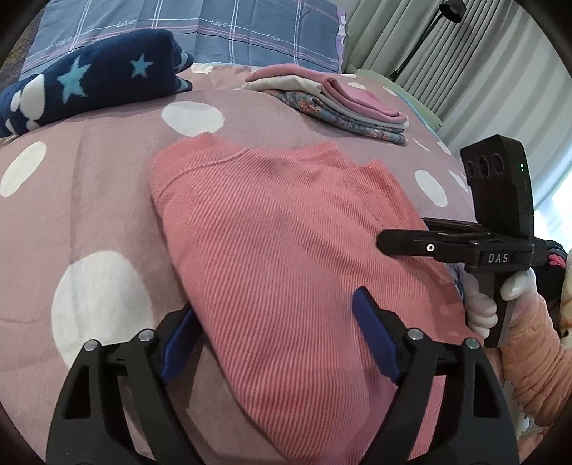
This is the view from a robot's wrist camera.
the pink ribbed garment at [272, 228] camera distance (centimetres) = 10
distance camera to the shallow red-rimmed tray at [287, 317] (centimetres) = Not in this picture.
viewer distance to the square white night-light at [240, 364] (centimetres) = Not in this picture.
